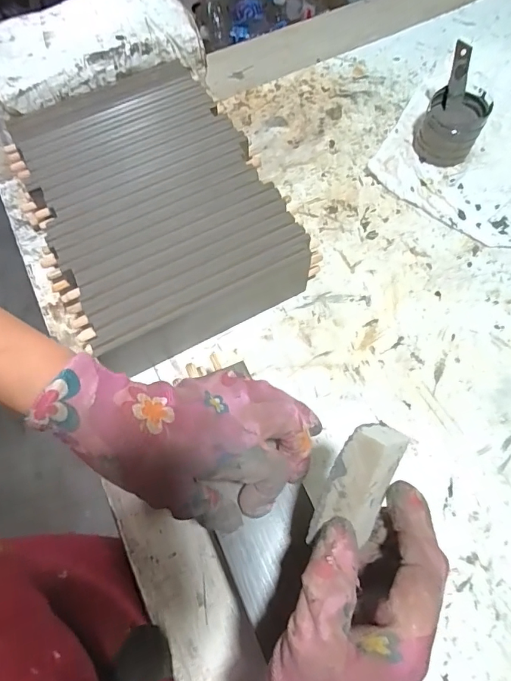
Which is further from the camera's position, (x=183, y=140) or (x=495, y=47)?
(x=495, y=47)

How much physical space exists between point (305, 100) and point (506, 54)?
0.866 feet

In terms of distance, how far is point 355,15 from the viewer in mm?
623

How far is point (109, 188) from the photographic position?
0.434m

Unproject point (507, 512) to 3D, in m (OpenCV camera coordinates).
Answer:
(0.206, 0.141, 0.361)

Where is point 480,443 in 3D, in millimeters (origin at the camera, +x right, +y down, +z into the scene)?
(195, 89, 382)

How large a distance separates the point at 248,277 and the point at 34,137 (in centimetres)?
28.9

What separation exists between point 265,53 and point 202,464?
58.3 centimetres

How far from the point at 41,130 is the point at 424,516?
50.4 cm

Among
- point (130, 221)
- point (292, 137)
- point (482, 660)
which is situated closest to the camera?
point (482, 660)

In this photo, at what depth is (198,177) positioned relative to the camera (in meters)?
0.435

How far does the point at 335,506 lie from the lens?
227mm

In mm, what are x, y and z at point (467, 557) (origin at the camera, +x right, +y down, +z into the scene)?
(167, 171, 348)

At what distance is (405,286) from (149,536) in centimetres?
33.2

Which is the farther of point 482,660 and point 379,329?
point 379,329

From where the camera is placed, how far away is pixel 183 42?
497mm

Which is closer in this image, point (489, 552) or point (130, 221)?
point (489, 552)

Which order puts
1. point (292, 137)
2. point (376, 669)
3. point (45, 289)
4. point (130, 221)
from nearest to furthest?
point (376, 669) < point (130, 221) < point (45, 289) < point (292, 137)

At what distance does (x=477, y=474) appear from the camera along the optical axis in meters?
0.374

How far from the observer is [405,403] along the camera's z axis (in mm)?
400

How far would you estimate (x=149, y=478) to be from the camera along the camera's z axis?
0.244m

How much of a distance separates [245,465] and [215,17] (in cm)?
154.5

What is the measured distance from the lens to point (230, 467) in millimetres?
253
